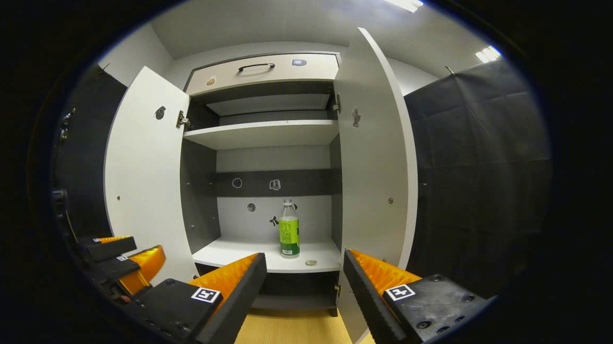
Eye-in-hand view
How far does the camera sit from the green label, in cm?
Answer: 50.2
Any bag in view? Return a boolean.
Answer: False
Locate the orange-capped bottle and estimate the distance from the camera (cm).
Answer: No orange-capped bottle in view.
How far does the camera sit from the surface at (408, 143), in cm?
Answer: 16.3
